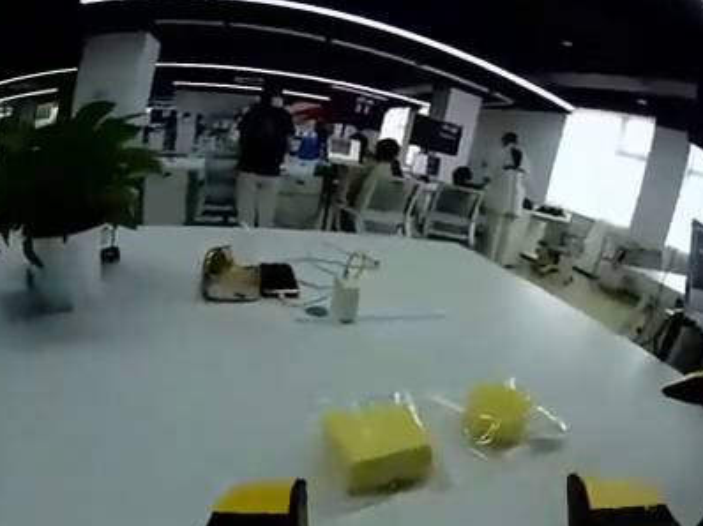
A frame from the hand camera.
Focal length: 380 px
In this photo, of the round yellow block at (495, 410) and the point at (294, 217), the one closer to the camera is the round yellow block at (495, 410).
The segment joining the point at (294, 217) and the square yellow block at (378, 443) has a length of 10ft.
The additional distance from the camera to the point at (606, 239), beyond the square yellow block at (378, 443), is 13ft.
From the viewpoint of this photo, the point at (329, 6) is 12ft away.
